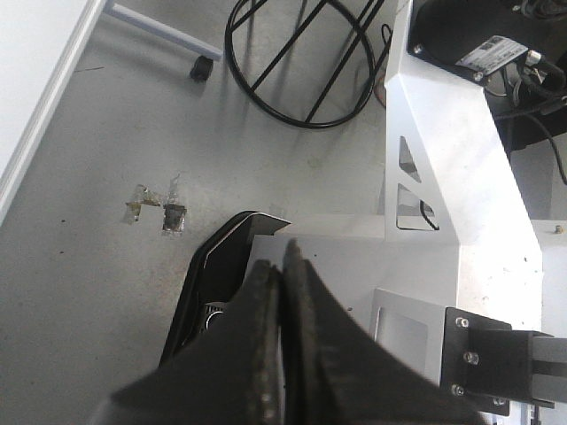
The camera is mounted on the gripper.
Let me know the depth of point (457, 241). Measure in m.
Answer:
0.498 metres.
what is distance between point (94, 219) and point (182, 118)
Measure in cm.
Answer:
33.0 centimetres.
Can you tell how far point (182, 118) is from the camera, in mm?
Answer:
1119 millimetres.
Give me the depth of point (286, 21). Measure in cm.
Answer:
132.7 centimetres.
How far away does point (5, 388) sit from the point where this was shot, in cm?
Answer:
83.8 centimetres.
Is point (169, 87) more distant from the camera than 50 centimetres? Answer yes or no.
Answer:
Yes.
